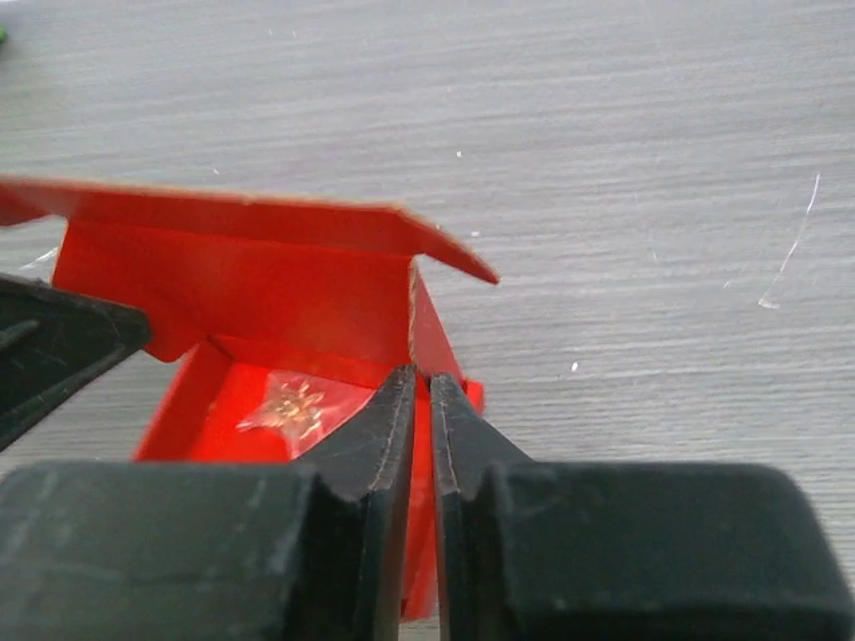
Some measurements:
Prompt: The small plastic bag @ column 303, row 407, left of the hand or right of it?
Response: left

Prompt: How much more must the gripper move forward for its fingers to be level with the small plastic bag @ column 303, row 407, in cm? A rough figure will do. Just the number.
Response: 4

